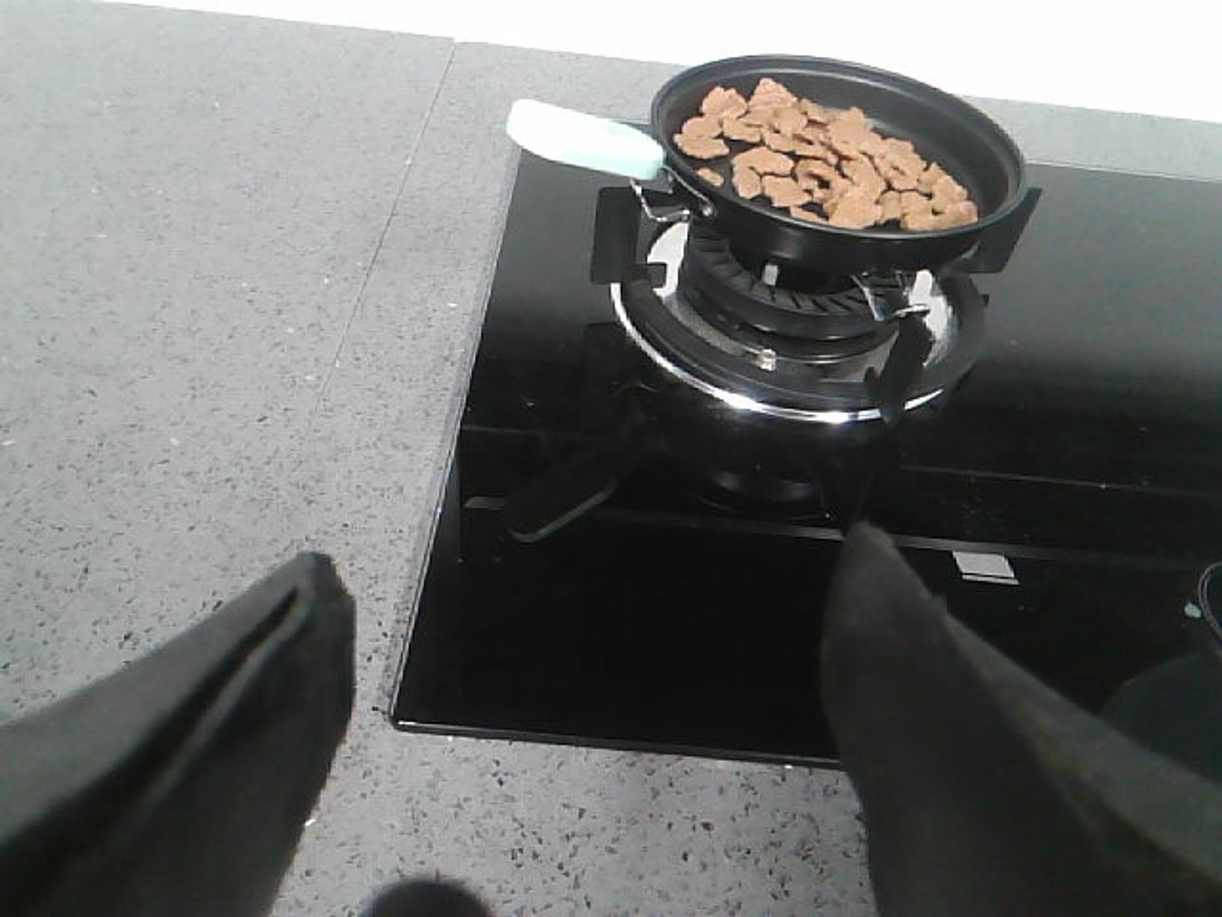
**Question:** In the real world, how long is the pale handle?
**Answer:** 63 millimetres

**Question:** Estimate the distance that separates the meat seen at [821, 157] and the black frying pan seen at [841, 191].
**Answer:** 30 millimetres

